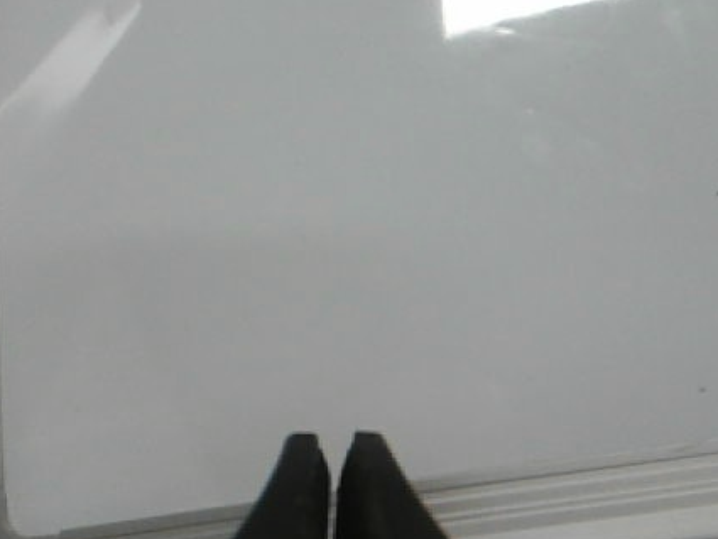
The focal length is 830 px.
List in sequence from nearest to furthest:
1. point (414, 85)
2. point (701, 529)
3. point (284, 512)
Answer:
point (284, 512)
point (701, 529)
point (414, 85)

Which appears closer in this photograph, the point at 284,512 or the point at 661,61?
the point at 284,512

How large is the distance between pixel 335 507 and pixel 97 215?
0.113 m

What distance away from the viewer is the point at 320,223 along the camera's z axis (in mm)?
181

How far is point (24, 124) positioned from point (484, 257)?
10.9 cm

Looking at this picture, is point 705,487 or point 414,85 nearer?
point 705,487

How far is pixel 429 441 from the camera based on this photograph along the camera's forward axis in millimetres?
170

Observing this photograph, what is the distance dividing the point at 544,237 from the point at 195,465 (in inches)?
3.44

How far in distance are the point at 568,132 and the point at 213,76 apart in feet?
0.262

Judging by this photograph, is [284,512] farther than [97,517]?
No

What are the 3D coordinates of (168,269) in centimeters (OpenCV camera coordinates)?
(-4.2, 0.0, 18.3)

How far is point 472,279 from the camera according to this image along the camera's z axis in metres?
0.175

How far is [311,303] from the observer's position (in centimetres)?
17.8

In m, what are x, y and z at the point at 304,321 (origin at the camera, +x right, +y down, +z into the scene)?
(-0.012, 0.011, 0.178)

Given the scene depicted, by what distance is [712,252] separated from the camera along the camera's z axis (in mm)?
169

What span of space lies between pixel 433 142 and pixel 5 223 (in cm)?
9.7

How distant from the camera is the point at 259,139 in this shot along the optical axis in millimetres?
186

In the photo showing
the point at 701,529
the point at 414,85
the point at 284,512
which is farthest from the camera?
the point at 414,85

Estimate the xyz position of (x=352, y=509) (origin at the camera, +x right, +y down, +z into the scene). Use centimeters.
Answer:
(-0.1, 2.6, 9.3)

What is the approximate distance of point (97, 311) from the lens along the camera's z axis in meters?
0.183

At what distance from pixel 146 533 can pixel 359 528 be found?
97 millimetres

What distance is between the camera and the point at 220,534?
6.55 inches

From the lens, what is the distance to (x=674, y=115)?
0.176m
